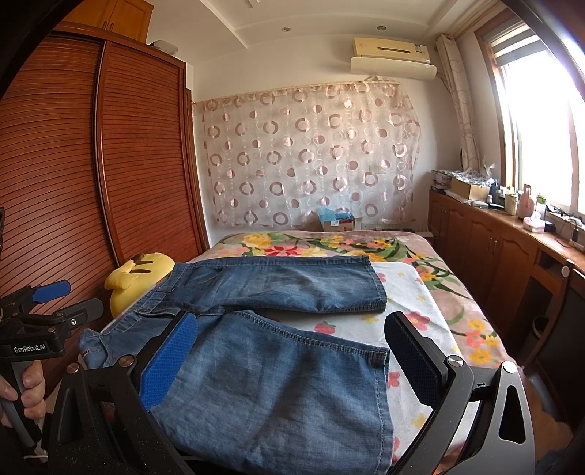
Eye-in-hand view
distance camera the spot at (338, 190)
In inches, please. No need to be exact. 82 in
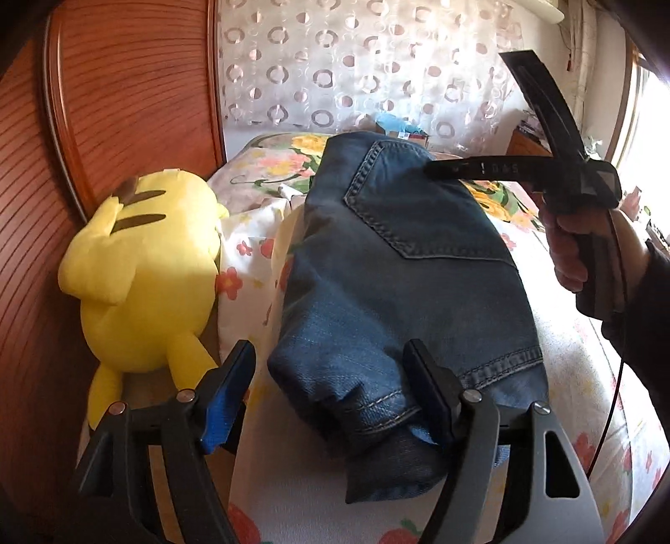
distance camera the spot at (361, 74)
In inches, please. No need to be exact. 52 in
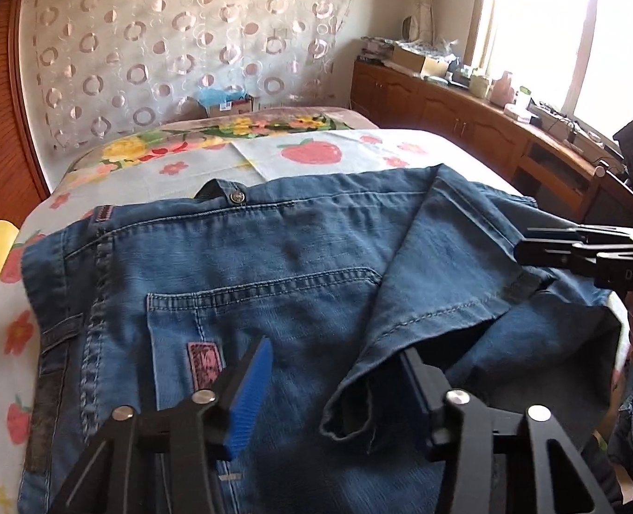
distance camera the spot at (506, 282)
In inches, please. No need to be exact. 6 in
